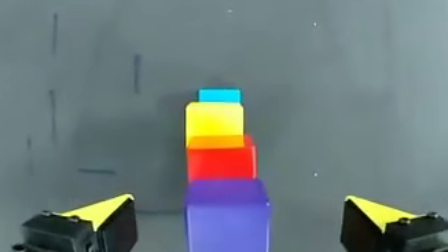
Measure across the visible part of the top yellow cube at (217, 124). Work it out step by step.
Actual size ≈ 3.1 cm
Endpoints: (186, 124), (243, 124)
Apparent size = 243 − 186 = 57 px
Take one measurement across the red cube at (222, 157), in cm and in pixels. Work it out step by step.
Actual size ≈ 3.0 cm
Endpoints: (186, 159), (254, 156)
Apparent size = √((254 − 186)² + (159 − 156)²) = 68 px
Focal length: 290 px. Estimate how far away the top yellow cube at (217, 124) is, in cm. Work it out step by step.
Distance = focal length × actual size / apparent size = 290 × 3.1 / 57 = 15.8 cm
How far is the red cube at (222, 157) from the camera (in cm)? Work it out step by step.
Distance = focal length × actual size / apparent size = 290 × 3.0 / 68 = 12.8 cm
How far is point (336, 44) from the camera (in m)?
0.251
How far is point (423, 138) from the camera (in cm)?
26.4
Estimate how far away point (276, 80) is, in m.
0.246
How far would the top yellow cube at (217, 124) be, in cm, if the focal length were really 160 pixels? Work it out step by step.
Distance = focal length × actual size / apparent size = 160 × 3.1 / 57 = 8.7 cm
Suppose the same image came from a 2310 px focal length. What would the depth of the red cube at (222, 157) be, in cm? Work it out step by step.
Distance = focal length × actual size / apparent size = 2310 × 3.0 / 68 = 101.9 cm
